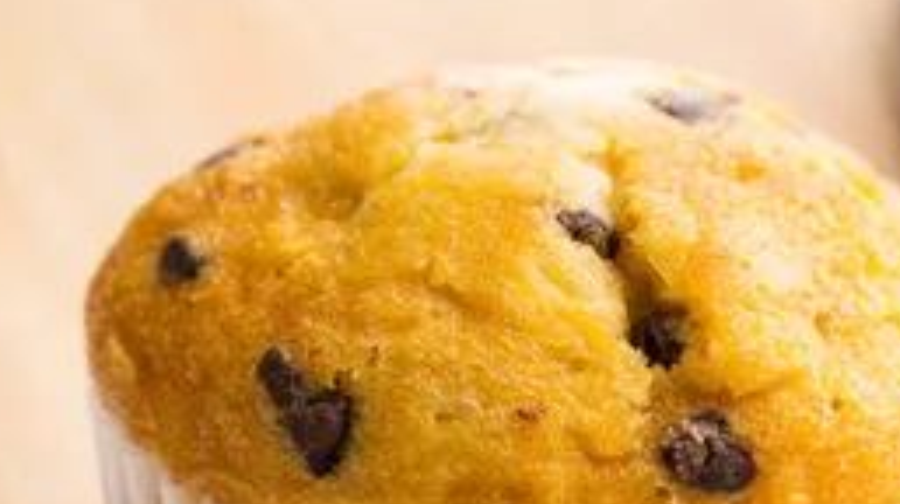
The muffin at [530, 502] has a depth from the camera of 40.6 cm.
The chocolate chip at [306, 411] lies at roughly 41.1 cm from the camera.
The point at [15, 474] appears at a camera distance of 48.7 cm.
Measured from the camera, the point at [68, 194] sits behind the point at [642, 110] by 10.8 cm.
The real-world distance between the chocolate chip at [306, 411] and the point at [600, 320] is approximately 2.5 cm.
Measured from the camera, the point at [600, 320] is 41.5 cm away.
